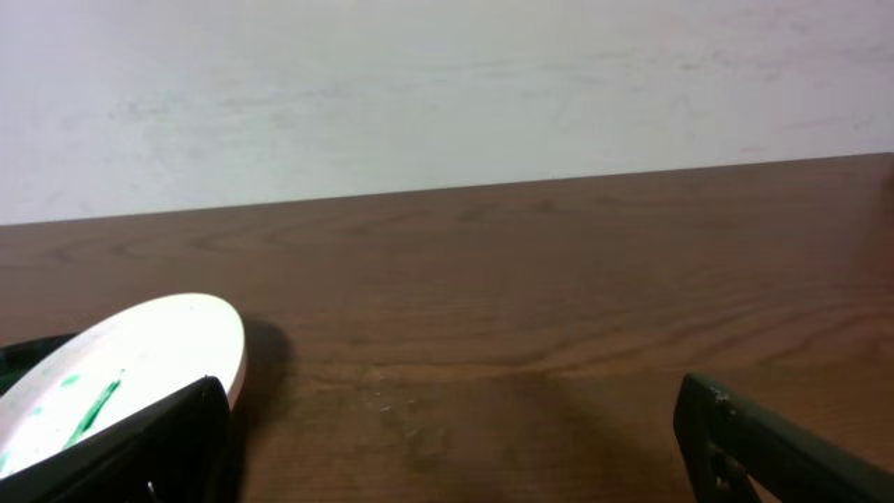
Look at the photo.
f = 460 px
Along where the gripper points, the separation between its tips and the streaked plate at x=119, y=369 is 19.5cm.
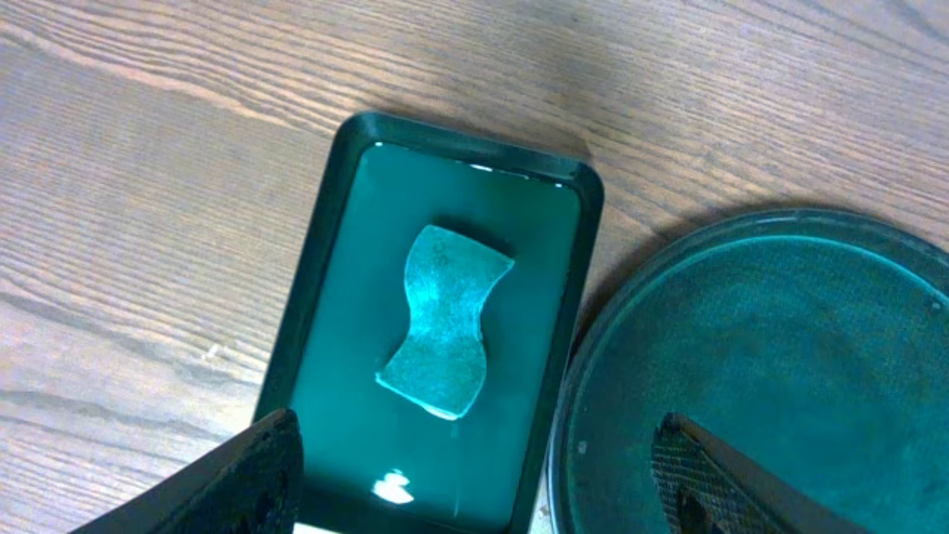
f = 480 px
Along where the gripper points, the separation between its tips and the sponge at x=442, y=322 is 20.3cm.
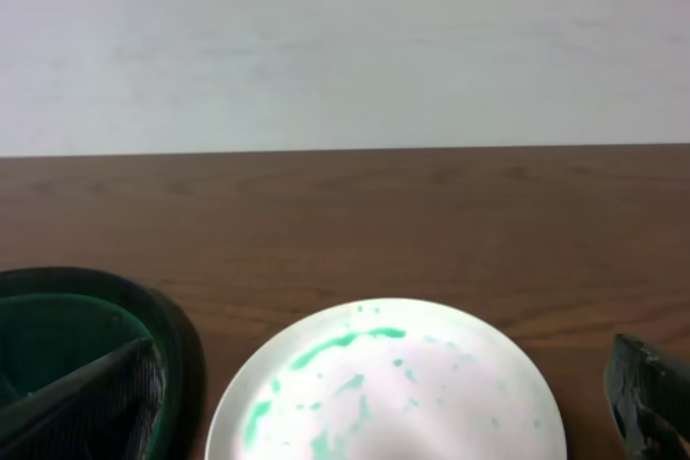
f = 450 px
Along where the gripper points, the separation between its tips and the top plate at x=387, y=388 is 13.4cm.
